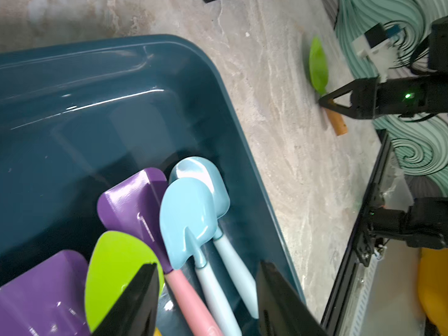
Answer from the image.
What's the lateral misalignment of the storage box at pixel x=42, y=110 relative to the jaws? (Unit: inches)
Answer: left by 5
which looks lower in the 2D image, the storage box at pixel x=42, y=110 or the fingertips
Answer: the fingertips
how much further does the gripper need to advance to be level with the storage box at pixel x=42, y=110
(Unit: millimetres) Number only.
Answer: 109
